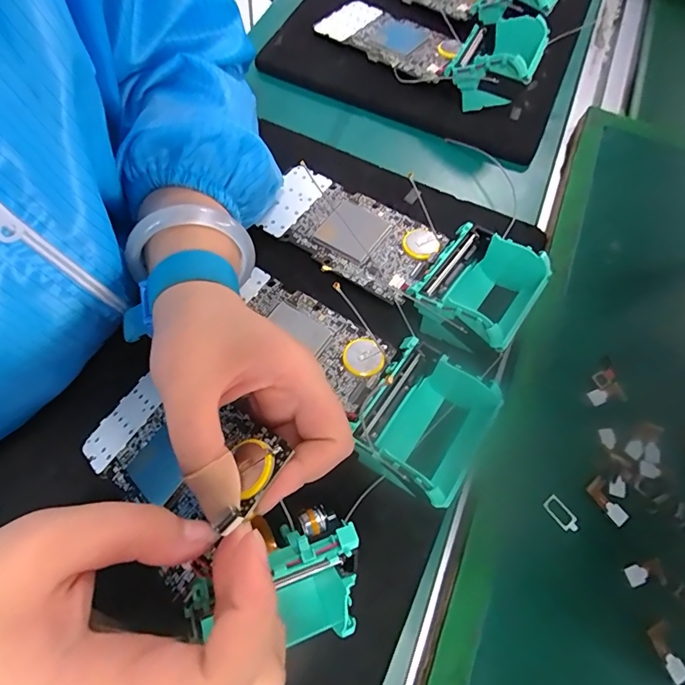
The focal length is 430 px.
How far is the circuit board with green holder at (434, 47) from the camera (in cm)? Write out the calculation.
Opposite edges: (313, 27), (547, 45)
True span ≈ 19.6 cm
Span in pixels = √((547 - 313)² + (45 - 27)²) = 235 px
Depth = focal length × true span / span in pixels = 430 × 19.6 / 235 = 35.9 cm
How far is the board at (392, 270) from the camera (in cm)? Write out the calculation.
Opposite edges: (278, 199), (530, 313)
True span ≈ 18.1 cm
Span in pixels = √((530 - 278)² + (313 - 199)²) = 277 px
Depth = focal length × true span / span in pixels = 430 × 18.1 / 277 = 28.1 cm
